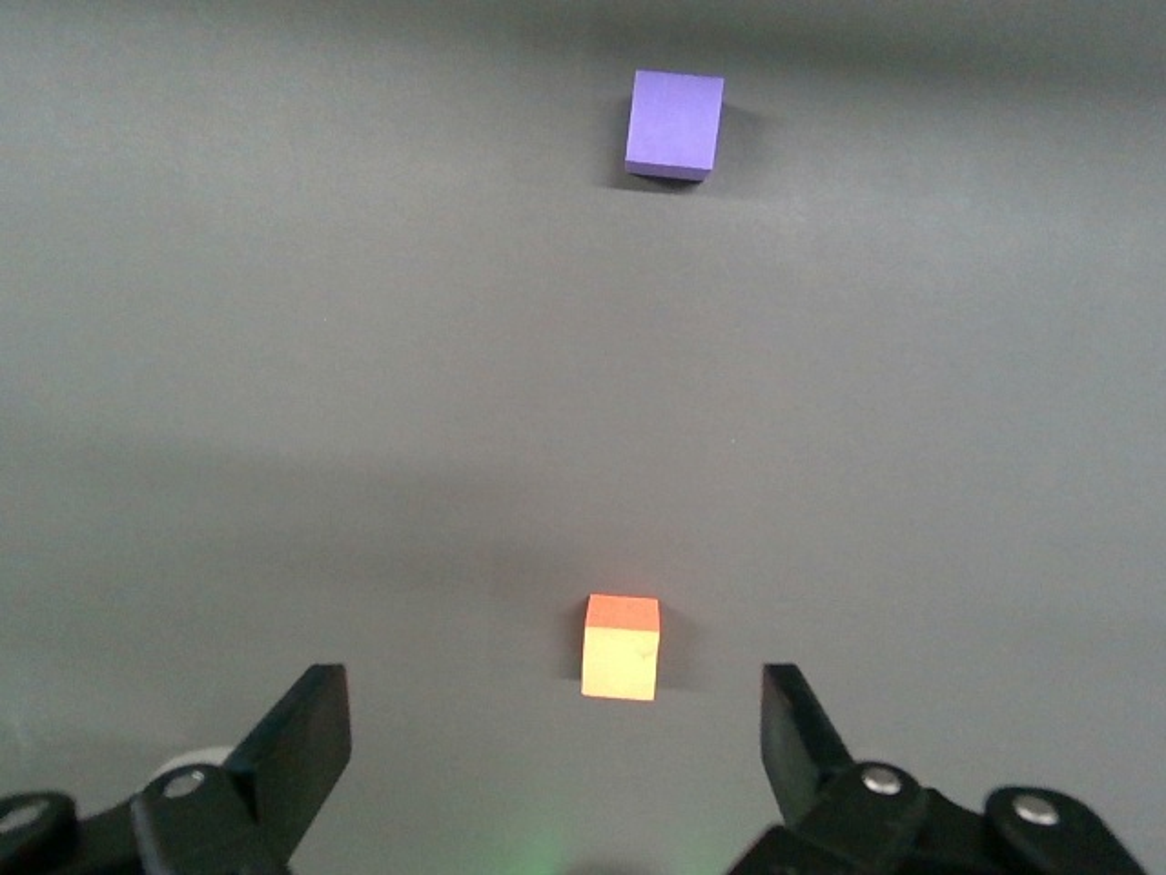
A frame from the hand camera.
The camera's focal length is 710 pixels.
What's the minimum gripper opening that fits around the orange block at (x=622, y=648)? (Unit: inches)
~2.4 in.
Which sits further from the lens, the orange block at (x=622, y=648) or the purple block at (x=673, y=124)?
The orange block.
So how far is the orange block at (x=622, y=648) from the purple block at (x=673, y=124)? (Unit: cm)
~39.4 cm.
